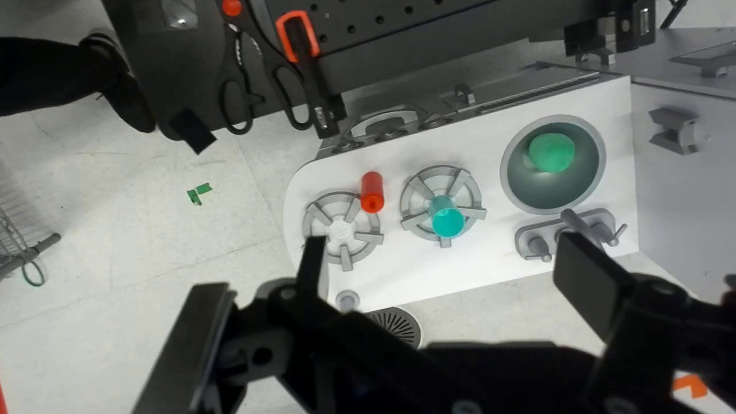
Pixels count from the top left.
Does the surface at (76, 40) or the sink at (601, 166) sit farther from the camera?
The surface at (76, 40).
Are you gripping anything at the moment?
No, my black gripper fingers are open with nothing held between them.
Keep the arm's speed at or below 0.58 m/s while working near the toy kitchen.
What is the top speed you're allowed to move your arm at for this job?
The arm's top speed for this job is 0.58 m/s.
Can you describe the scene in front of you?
I'm looking down at a white toy kitchen counter with two grey burners, a grey sink basin and a tap. A red cylinder and a teal cup are by the burners, and a green rounded object is in the sink. Above the counter in the view is a dark surface with scissors on it, and a person's leg and shoe are visible at the left.
Between the surface at (234, 88) and the surface at (473, 306), how much farther out is the latter, in inches?
38.8 in farther.
What distance separates the teal cup at (448, 221) from the camera, in inches?
Close to 25.5 in.
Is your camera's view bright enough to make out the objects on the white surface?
Yes, the white surface is brightly lit and the objects on it are easy to make out.
